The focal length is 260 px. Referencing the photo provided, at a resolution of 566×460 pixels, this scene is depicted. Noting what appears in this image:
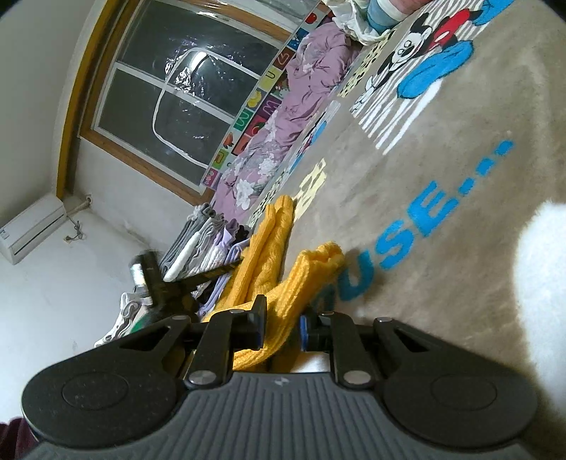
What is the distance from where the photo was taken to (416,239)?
0.11 metres

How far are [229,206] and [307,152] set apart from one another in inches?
46.27

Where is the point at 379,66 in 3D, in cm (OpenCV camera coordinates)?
(20.2, -34.7, 42.2)

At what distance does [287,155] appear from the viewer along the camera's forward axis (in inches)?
49.81

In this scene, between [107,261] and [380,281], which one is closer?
[380,281]

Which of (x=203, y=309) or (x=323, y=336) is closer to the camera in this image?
(x=323, y=336)

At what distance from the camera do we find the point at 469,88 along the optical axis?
11.1cm

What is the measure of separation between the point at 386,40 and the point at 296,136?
2.786 ft

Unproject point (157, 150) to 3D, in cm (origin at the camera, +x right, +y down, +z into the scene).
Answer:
(-102.0, -73.2, 194.6)

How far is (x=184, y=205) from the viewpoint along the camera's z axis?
2159 mm

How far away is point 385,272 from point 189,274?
64.3cm

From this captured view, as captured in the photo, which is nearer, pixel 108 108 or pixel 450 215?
pixel 450 215

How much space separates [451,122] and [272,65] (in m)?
1.71

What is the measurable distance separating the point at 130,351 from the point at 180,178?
2.21 m

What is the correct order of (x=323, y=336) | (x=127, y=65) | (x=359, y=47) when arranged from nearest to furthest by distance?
(x=323, y=336), (x=359, y=47), (x=127, y=65)

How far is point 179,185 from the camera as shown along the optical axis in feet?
6.88

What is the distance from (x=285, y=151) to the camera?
1.38 m

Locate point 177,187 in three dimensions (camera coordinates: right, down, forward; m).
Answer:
(-0.864, -0.430, 2.096)

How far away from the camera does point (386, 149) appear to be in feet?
0.64

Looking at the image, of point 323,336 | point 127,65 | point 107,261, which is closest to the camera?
point 323,336

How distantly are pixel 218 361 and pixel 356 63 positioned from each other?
1.13 meters

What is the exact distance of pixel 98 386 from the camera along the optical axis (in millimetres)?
44

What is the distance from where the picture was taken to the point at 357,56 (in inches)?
40.77
